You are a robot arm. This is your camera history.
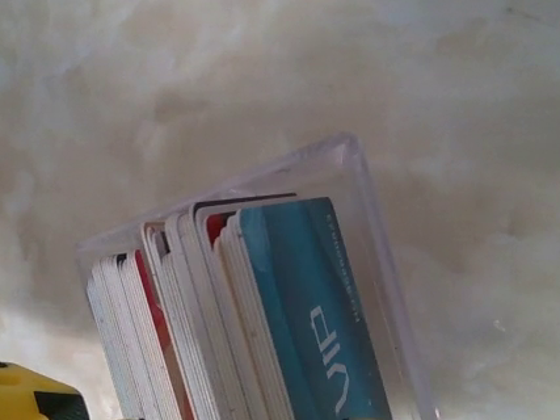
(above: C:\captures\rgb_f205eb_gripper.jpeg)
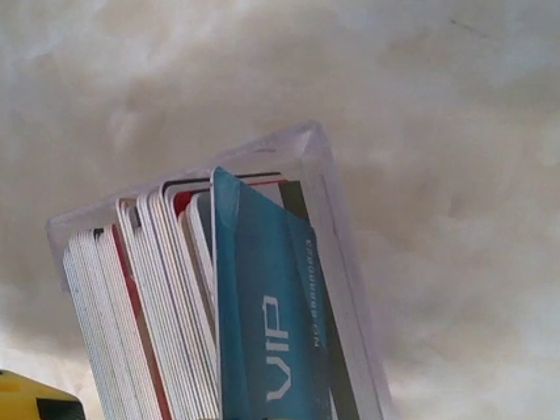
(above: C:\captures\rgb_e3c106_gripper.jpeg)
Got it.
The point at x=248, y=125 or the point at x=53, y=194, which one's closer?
point at x=248, y=125
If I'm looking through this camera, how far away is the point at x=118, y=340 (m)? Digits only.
0.140
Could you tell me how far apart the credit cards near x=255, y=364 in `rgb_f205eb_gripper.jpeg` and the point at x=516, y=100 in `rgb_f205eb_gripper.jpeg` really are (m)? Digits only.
0.097
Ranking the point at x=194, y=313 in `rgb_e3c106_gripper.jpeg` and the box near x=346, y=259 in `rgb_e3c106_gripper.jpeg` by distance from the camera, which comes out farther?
box near x=346, y=259 in `rgb_e3c106_gripper.jpeg`
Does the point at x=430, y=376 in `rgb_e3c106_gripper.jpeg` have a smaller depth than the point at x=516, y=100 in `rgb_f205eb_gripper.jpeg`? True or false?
false
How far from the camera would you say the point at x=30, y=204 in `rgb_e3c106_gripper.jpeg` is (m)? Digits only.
0.220
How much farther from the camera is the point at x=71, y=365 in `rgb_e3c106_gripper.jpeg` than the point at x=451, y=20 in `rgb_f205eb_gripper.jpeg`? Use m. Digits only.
0.074
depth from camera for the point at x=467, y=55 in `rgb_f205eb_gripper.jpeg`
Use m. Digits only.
0.144
